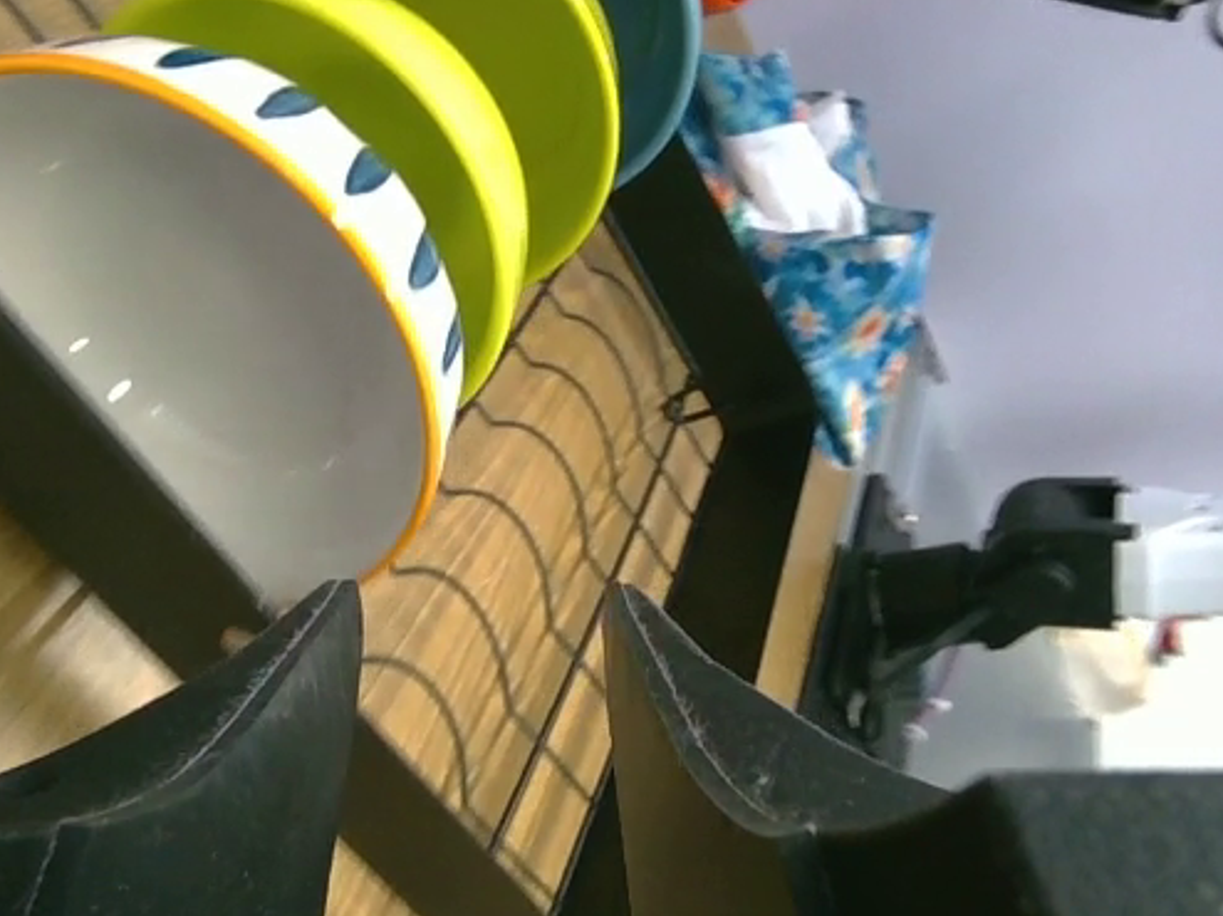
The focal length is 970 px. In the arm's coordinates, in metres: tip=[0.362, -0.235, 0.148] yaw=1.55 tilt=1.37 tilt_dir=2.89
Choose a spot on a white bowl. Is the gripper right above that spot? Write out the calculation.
White bowl: at (169, 295)
Going straight down, the gripper lands at: (90, 699)
Offset right in the picture ≈ -0.031 m (as if seen from straight overhead; perspective puts the point's pixel right of the landing spot)
Offset up in the picture ≈ 0.063 m
Picture right, in the arm's axes = (cos(yaw), sin(yaw)) = (cos(1.55), sin(1.55)) = (0.021, 1.000)
Picture up, in the arm's axes = (-sin(yaw), cos(yaw)) = (-1.000, 0.021)
Move = offset right * picture right + offset up * picture up = -0.031 * (0.021, 1.000) + 0.063 * (-1.000, 0.021) = (-0.064, -0.030) m
Target = tip + move = (0.362, -0.235) + (-0.064, -0.030) = (0.298, -0.265) m
Distance to move = sqrt((-0.064)^2 + (-0.030)^2) = 0.071 m
Lined up (within 0.02 m)? 0.071 >= 0.02, so no
